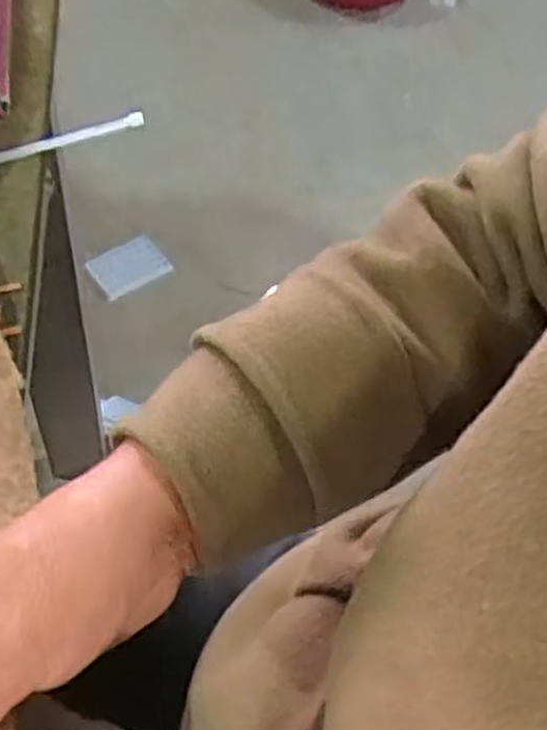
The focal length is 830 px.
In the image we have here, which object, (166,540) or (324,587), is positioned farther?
(324,587)

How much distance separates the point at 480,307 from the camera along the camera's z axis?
12.37 inches

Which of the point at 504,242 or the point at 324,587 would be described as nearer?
the point at 504,242

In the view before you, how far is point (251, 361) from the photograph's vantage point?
0.284m

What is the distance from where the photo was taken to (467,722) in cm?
21.5

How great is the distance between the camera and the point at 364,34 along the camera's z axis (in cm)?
172.7

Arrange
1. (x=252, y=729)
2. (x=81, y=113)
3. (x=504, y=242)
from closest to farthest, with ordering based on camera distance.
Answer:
(x=504, y=242) < (x=252, y=729) < (x=81, y=113)

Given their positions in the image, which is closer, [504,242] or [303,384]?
[303,384]

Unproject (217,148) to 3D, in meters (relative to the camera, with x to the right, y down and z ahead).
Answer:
(-0.104, -0.376, 1.512)

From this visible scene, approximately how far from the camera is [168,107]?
4.834 feet

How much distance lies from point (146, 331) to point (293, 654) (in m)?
0.983

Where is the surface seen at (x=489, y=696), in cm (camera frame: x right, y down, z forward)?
(5.6, 8.6, 21.0)

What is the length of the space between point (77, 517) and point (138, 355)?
1.079 m

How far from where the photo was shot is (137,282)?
4.387 ft

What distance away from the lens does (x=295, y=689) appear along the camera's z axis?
37.4cm

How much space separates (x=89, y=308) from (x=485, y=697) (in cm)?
116.5

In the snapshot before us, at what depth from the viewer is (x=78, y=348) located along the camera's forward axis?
2.898 ft

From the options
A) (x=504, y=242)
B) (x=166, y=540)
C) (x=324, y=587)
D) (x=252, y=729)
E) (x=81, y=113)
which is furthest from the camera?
(x=81, y=113)

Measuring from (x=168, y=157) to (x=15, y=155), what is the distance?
38.78 inches

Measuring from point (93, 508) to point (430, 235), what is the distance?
164 millimetres

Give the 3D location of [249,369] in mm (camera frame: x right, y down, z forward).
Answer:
(-9, 2, 283)

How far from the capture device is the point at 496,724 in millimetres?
206

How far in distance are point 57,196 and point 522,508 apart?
60.4cm
